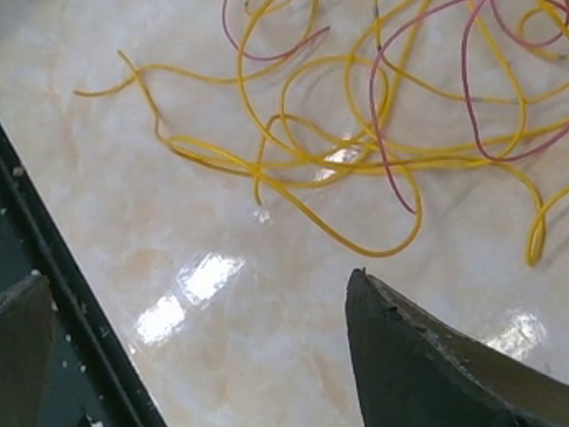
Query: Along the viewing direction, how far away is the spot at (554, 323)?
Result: roughly 8.6 in
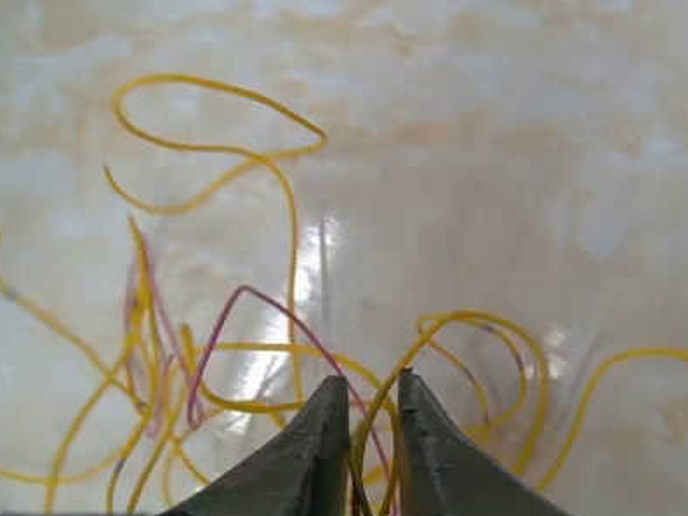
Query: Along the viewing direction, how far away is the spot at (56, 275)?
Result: roughly 10.1 in
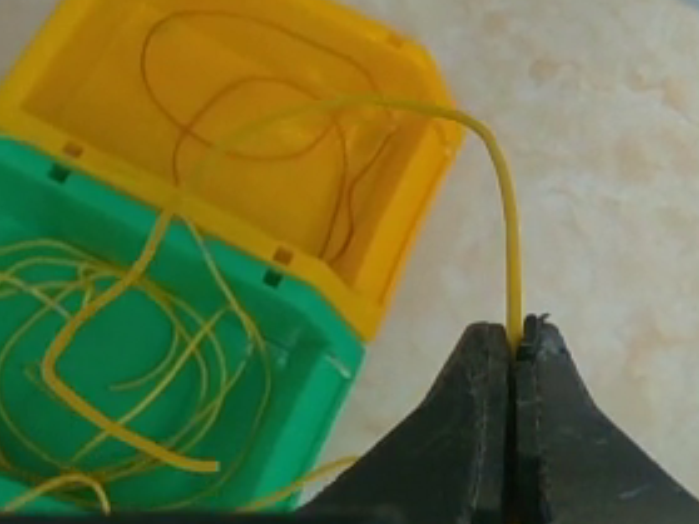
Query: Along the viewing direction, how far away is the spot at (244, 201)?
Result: roughly 19.0 in
